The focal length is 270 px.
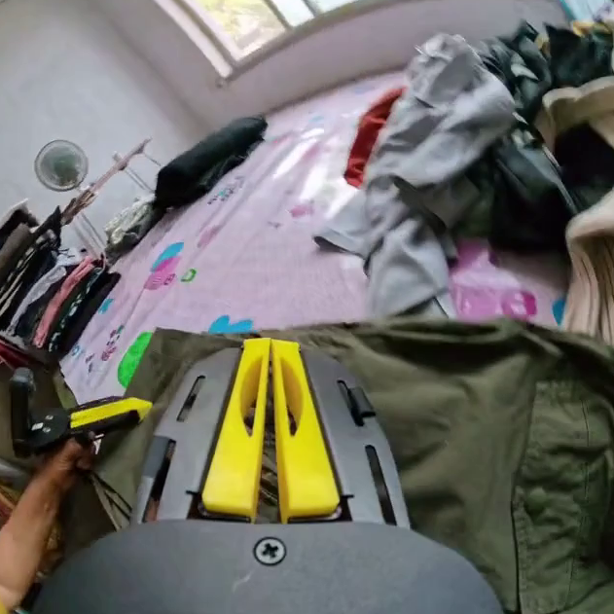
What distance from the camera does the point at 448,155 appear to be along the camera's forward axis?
31.0 cm

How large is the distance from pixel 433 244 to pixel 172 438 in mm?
336

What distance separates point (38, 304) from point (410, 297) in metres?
1.06

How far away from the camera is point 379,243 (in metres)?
0.35

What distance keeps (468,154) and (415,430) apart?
33.8 centimetres

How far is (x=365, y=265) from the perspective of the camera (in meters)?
0.36

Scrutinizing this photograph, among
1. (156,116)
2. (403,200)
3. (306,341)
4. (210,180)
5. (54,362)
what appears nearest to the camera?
(306,341)

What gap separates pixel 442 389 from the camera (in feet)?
0.67

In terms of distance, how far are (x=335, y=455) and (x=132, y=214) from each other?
1.48m

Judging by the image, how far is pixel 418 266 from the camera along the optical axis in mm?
290

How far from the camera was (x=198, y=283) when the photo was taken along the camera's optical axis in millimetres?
547

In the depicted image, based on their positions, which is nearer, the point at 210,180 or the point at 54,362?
the point at 54,362

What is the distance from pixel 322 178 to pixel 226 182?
0.54 metres

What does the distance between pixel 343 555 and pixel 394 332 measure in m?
0.22

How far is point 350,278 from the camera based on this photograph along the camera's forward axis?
376 millimetres

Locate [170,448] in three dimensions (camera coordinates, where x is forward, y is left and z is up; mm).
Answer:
(62, 36, -38)

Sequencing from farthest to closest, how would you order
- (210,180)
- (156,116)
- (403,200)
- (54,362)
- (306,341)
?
(156,116)
(210,180)
(54,362)
(403,200)
(306,341)

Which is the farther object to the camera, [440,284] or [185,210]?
[185,210]

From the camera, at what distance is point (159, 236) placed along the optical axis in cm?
97.9

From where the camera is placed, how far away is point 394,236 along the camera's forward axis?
12.58 inches

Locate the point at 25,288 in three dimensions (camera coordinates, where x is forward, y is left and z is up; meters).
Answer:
(0.592, 0.914, 0.094)

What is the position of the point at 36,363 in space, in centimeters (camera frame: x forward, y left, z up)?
(125.0, 184.6, -34.4)

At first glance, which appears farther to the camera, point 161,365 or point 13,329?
point 13,329
